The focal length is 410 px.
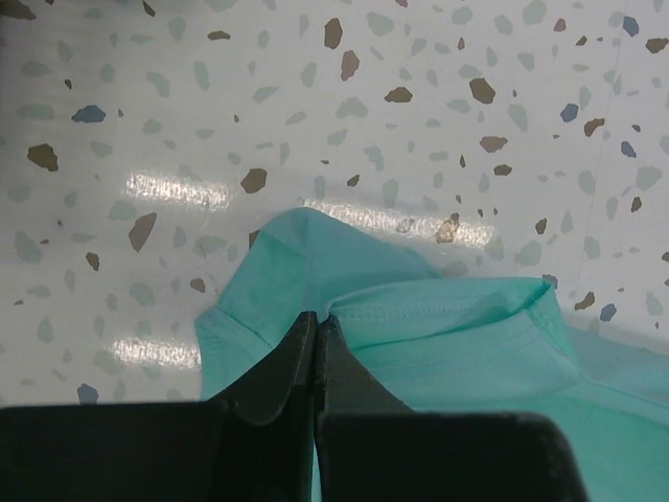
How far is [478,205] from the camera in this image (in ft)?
0.97

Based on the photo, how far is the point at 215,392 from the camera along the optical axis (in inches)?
10.90

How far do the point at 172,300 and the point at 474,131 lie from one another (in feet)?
0.79

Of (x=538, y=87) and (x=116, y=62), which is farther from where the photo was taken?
(x=538, y=87)

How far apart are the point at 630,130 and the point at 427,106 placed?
0.539ft

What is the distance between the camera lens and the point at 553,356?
28.0 centimetres

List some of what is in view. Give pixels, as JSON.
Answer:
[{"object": "teal cloth", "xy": [450, 345]}]

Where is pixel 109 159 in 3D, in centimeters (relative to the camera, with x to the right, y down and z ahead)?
(-14.9, -6.1, 25.9)

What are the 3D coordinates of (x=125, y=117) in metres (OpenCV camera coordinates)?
(-0.138, -0.088, 0.259)

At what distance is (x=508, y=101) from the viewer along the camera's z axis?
0.29 m

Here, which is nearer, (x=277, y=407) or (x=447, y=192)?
(x=277, y=407)

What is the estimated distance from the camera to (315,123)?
27.6 cm

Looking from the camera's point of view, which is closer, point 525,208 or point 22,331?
point 22,331

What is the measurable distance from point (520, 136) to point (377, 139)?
0.11 meters

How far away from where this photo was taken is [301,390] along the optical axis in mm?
82

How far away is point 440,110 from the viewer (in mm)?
288

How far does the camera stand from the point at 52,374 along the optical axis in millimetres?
263

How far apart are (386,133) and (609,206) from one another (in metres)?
0.18
